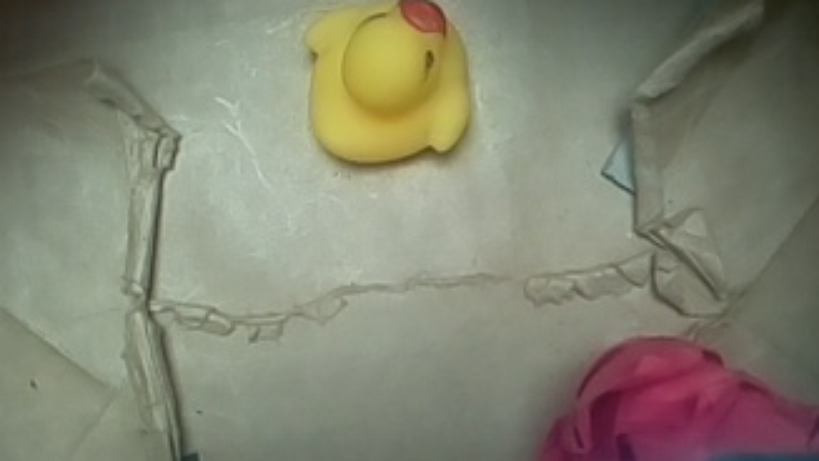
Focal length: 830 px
depth of the duck = 154 mm
width across the duck = 31 mm
